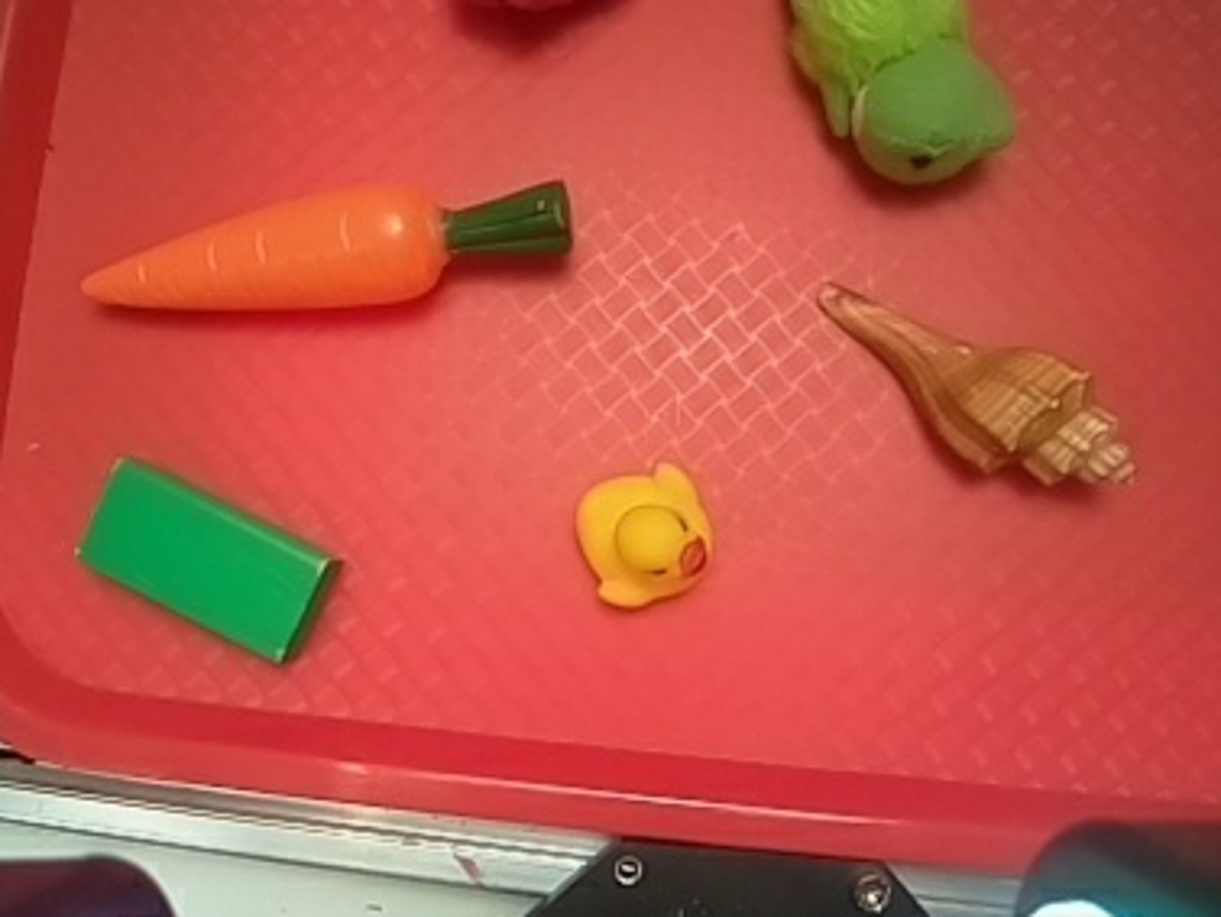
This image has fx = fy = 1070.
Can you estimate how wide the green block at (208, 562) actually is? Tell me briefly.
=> 31 millimeters
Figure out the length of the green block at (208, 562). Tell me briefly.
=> I make the green block at (208, 562) about 63 millimeters.
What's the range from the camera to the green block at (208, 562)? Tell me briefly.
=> Somewhere near 270 millimeters.
